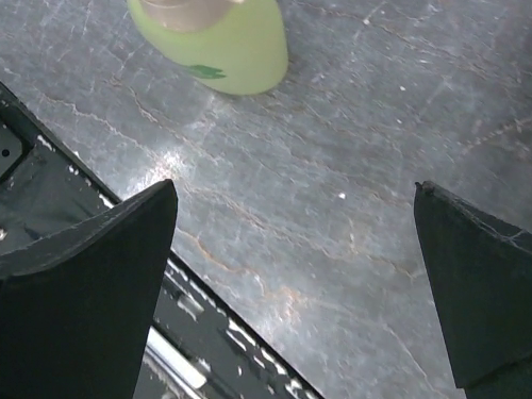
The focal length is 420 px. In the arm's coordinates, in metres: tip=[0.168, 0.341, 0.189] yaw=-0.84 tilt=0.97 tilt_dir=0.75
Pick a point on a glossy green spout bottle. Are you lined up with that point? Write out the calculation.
Glossy green spout bottle: at (228, 35)
Spot straight below the gripper: (301, 187)
Error right in the picture ≈ -0.034 m
Error up in the picture ≈ 0.075 m
Picture right, in the arm's axes = (cos(yaw), sin(yaw)) = (cos(-0.84), sin(-0.84)) = (0.667, -0.745)
Picture up, in the arm's axes = (-sin(yaw), cos(yaw)) = (0.745, 0.667)
Move = error right × picture right + error up × picture up = -0.034 × (0.667, -0.745) + 0.075 × (0.745, 0.667) = (0.033, 0.075) m
Goal = tip + move = (0.168, 0.341) + (0.033, 0.075) = (0.201, 0.416) m
Length of the move = √(0.033² + 0.075²) = 0.082 m
Lined up (within 0.02 m)? 0.082 ≥ 0.02, so no
